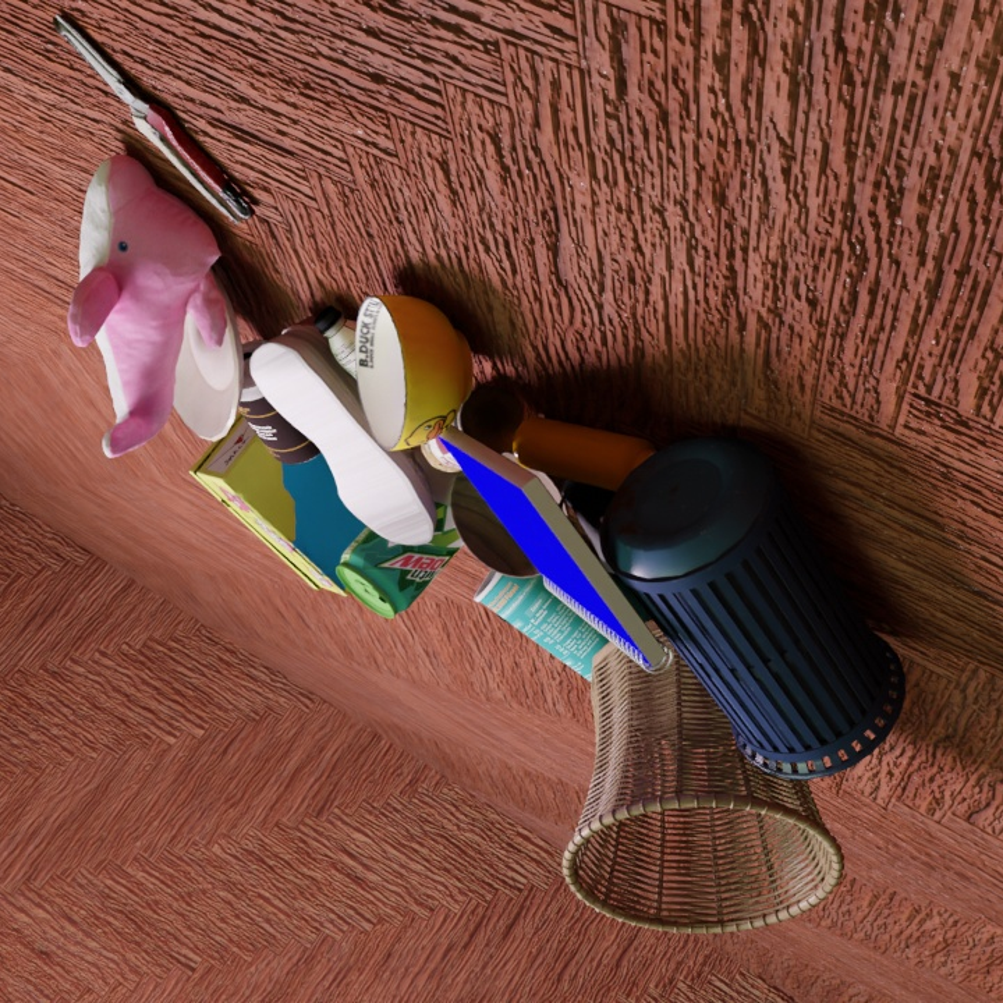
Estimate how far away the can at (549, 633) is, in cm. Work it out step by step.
Endpoints: (487, 573), (598, 654)
True size ~ 13.0 cm
Apparent size = sqrt((598 - 487)**2 + (654 - 573)**2) = 137 px
Focal length ~ 1280 px
Depth = focal length * true size / apparent size = 1280 * 13.0 / 137 = 121.5 cm
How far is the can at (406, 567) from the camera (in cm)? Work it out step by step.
Endpoints: (449, 504), (361, 602)
True size ~ 13.0 cm
Apparent size = sqrt((449 - 361)**2 + (602 - 504)**2) = 132 px
Depth = focal length * true size / apparent size = 1280 * 13.0 / 132 = 126.1 cm
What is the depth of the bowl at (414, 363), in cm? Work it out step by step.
Endpoints: (408, 295), (408, 449)
True size ~ 11.7 cm
Apparent size = 449 - 295 = 154 px
Depth = focal length * true size / apparent size = 1280 * 11.7 / 154 = 97.2 cm
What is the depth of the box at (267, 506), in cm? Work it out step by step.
Endpoints: (199, 459), (346, 593)
True size ~ 22.4 cm
Apparent size = sqrt((346 - 199)**2 + (593 - 459)**2) = 199 px
Depth = focal length * true size / apparent size = 1280 * 22.4 / 199 = 144.1 cm
